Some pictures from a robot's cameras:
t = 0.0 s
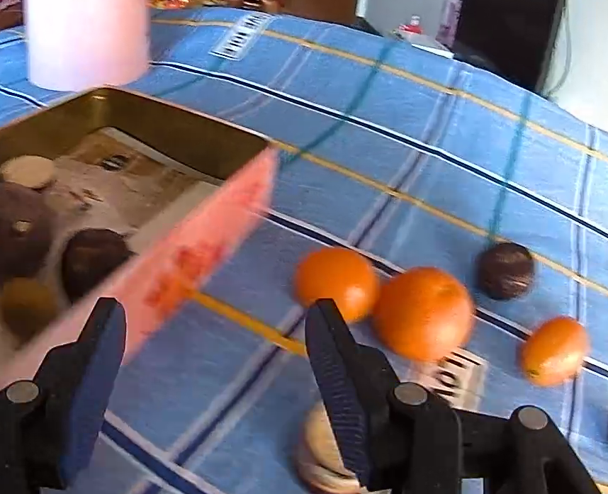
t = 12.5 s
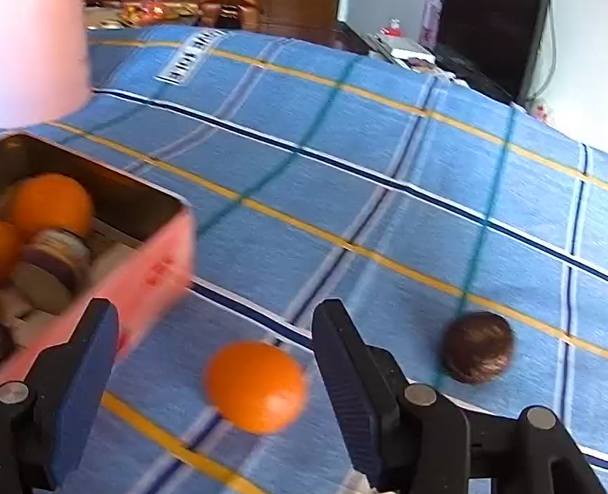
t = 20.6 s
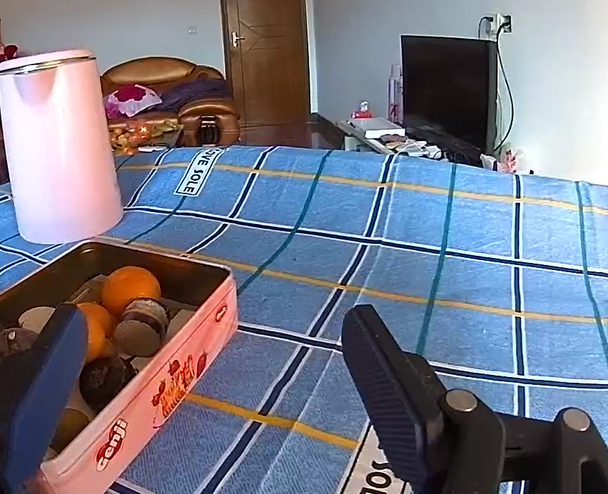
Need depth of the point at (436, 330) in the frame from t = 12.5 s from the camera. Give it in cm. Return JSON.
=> {"answer_cm": 22.4}
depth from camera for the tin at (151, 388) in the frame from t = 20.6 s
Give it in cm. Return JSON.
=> {"answer_cm": 21.7}
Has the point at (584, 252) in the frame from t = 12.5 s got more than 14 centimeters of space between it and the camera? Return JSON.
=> {"answer": true}
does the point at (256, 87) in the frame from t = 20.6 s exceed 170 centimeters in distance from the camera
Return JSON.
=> {"answer": true}
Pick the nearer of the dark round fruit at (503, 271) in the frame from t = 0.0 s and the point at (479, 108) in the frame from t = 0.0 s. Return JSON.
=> {"answer": "dark round fruit at (503, 271) in the frame from t = 0.0 s"}
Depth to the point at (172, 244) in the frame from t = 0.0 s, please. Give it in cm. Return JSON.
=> {"answer_cm": 16.9}
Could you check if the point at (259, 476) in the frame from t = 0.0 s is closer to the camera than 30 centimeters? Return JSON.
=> {"answer": true}
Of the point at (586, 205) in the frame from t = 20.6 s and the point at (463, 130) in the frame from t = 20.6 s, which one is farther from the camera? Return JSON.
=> {"answer": "point at (463, 130) in the frame from t = 20.6 s"}
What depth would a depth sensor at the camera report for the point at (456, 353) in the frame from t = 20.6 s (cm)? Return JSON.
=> {"answer_cm": 29.5}
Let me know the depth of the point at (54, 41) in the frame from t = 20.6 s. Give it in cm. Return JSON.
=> {"answer_cm": 344.4}
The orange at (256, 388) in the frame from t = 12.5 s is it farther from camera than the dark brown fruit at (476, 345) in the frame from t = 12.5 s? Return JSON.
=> {"answer": false}
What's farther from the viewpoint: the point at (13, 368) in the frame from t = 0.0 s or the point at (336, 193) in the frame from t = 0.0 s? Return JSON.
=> {"answer": "point at (336, 193) in the frame from t = 0.0 s"}
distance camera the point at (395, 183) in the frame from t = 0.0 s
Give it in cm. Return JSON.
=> {"answer_cm": 31.8}
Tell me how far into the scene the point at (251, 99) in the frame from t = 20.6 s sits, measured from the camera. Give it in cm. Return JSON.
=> {"answer_cm": 433.4}
